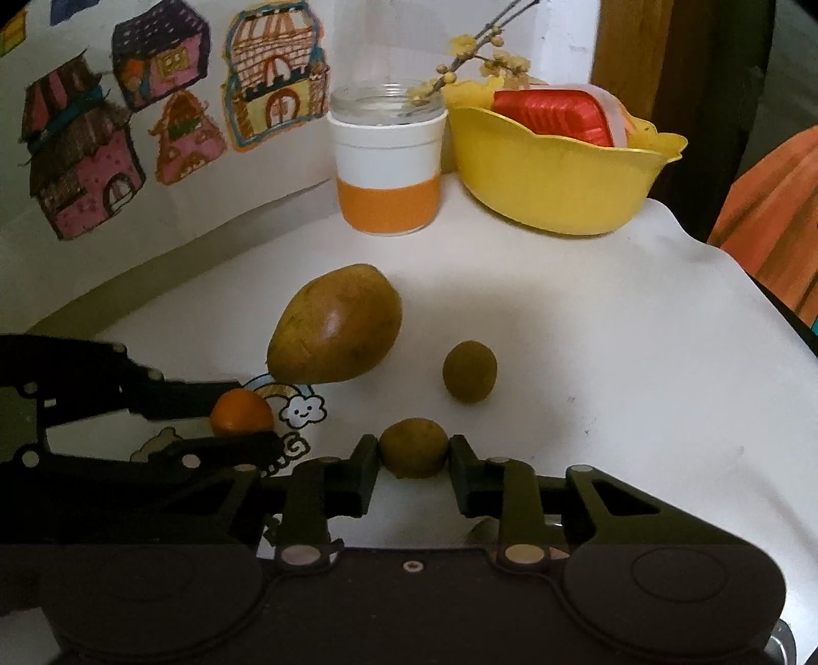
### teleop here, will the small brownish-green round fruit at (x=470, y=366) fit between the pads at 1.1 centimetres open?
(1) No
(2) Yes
(1)

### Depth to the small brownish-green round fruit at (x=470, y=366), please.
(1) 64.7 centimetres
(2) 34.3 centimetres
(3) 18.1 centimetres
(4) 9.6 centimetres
(3)

